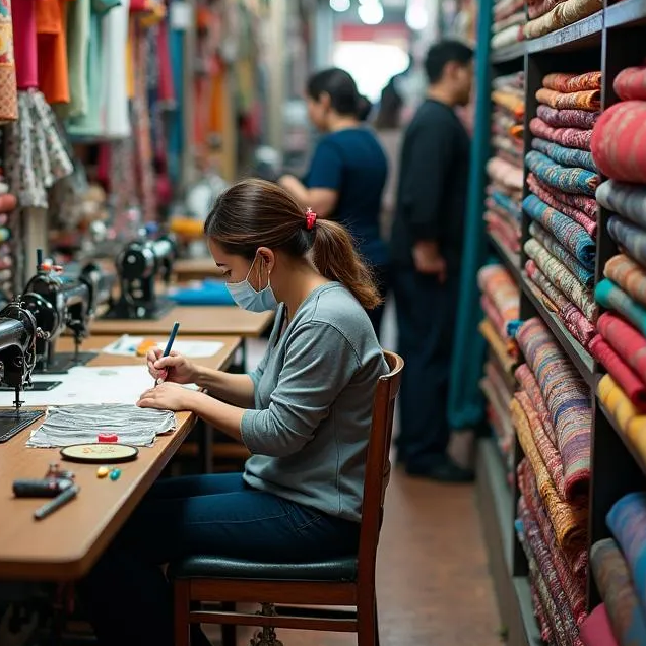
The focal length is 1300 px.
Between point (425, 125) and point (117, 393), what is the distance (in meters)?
2.93

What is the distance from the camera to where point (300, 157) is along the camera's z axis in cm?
1335

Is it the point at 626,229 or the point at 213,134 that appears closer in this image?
the point at 626,229

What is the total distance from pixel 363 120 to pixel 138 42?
1.21 metres

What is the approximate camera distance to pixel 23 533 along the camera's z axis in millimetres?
2127

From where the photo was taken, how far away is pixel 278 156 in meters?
12.5

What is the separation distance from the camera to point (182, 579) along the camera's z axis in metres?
3.03

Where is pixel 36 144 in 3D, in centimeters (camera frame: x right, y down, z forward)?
(-98, -61, 437)

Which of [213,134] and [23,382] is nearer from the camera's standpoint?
[23,382]

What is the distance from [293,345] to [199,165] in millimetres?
5306

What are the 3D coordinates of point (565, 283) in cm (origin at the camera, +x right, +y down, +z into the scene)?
(56, -9, 306)

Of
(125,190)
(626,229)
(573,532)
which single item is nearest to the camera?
(626,229)

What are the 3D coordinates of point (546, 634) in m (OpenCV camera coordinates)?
(0.55, 0.76, 3.22)

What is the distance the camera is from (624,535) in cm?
215

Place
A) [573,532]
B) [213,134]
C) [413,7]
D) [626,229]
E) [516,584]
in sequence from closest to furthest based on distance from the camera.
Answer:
[626,229], [573,532], [516,584], [213,134], [413,7]

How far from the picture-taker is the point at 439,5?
9535 millimetres

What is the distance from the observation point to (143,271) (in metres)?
4.58

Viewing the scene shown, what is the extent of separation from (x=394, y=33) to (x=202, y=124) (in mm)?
17783

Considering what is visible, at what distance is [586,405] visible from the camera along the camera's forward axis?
3080 mm

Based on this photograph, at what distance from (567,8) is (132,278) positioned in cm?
207

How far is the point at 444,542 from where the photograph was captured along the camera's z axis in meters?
5.19

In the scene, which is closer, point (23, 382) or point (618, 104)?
point (618, 104)

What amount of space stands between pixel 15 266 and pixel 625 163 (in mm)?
2996
